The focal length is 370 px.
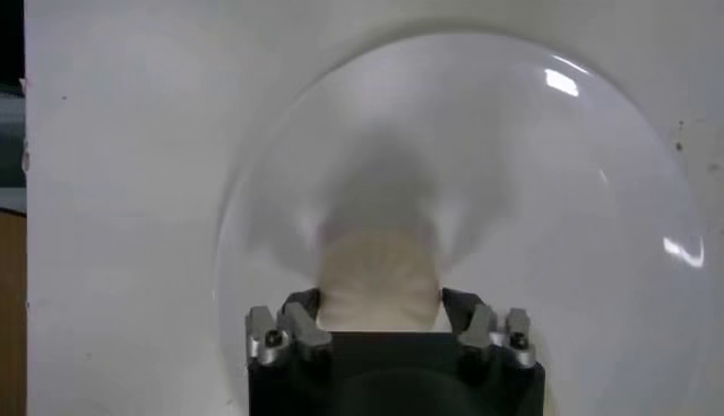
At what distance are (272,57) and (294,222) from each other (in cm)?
10.9

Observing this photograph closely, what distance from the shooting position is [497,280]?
0.249 meters

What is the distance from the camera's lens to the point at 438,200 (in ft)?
0.802

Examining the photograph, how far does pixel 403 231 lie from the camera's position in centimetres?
24.3

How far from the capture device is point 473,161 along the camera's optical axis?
245mm

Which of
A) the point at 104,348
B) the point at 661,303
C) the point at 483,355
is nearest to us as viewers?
the point at 483,355

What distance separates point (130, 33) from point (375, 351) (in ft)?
0.804

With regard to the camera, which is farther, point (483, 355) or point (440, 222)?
point (440, 222)

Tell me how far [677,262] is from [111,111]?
38.8 centimetres

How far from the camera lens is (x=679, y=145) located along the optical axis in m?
0.265

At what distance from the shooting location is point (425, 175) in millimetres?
243

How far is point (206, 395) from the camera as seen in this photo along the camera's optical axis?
9.36 inches

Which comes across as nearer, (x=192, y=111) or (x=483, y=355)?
(x=483, y=355)

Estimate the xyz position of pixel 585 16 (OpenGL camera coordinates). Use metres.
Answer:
(0.154, 0.136, -0.259)

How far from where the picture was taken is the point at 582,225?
252mm

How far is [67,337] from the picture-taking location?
0.231 metres

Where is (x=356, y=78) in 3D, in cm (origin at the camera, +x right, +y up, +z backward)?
(-0.5, 7.7, -21.9)

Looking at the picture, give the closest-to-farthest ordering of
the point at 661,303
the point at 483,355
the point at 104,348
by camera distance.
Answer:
the point at 483,355 < the point at 104,348 < the point at 661,303

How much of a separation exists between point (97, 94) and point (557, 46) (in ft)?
1.008

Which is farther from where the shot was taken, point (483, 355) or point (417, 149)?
point (417, 149)

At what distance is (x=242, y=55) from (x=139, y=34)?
0.066 metres

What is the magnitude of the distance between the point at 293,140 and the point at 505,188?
5.56 inches

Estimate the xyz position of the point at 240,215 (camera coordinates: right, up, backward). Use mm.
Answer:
(-74, -3, -219)
